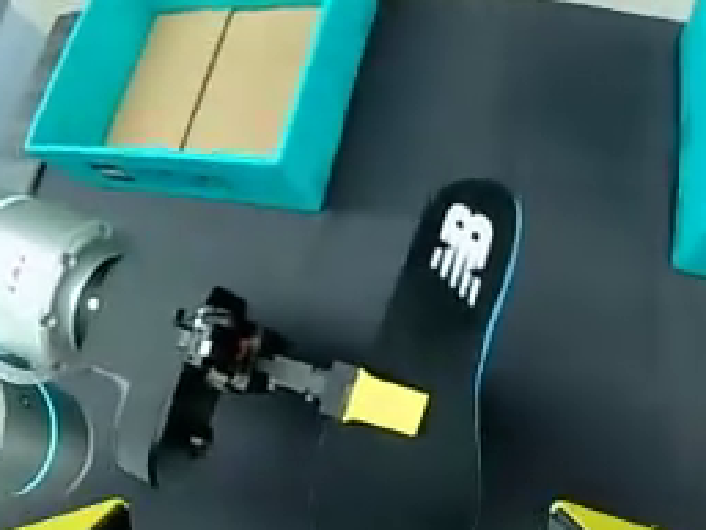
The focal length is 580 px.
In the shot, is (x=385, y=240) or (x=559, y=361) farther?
(x=385, y=240)

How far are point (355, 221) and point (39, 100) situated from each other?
618 mm

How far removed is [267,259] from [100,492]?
1.223ft

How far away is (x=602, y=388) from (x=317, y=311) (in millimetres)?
317

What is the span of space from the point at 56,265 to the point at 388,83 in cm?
49.7

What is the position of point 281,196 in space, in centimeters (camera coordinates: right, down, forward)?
(-7.9, -7.6, 63.4)

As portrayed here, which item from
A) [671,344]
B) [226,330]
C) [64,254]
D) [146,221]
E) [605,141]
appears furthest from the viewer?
[146,221]

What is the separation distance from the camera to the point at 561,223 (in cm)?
58.8

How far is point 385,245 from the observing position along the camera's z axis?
63.2 cm

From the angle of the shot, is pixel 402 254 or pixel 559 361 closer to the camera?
pixel 559 361

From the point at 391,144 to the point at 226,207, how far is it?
0.214 meters

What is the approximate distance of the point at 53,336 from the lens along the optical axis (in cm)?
28.5

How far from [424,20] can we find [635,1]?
1214 millimetres

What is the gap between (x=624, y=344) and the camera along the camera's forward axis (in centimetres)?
54.2

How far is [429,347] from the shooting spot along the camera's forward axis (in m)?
0.288

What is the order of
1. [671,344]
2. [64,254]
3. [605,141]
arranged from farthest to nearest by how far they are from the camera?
[605,141], [671,344], [64,254]

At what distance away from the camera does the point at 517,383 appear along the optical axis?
1.843 ft

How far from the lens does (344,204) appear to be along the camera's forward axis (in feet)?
2.153

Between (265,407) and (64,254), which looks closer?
(64,254)

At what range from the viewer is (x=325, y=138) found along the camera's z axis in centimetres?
63.1

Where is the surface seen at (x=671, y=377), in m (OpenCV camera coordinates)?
(0.328, 0.111, 0.521)

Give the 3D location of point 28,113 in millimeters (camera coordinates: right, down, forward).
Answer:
(-550, -267, 853)

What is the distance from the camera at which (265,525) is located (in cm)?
58.8
